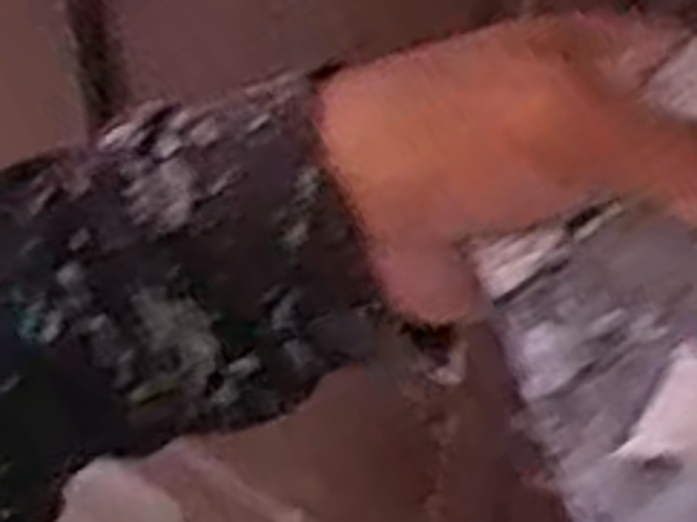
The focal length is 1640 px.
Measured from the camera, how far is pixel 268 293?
41.0 centimetres

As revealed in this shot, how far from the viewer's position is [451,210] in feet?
1.296

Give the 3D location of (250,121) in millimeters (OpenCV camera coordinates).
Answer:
(-23, -33, 396)

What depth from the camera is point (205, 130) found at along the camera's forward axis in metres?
0.401

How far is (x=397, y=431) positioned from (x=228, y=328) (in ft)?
3.043

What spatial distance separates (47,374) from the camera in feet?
1.358

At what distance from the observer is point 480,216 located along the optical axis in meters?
0.396

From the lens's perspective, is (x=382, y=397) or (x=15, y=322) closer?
(x=15, y=322)

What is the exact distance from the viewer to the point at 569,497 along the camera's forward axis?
383 millimetres

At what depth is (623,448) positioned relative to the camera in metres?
0.382

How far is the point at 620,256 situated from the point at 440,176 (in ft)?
0.164

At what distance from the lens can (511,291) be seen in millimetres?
400

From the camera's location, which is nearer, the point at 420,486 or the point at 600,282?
the point at 600,282

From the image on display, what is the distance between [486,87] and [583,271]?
0.054 meters

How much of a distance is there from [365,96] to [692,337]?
9.7 centimetres

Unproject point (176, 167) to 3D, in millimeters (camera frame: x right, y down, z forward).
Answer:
(-42, -23, 402)

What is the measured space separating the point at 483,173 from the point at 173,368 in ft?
0.302

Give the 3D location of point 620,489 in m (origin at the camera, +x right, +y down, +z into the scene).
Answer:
(0.064, 0.054, 0.382)

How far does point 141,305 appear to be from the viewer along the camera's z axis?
0.408 metres

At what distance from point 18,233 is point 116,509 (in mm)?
1055
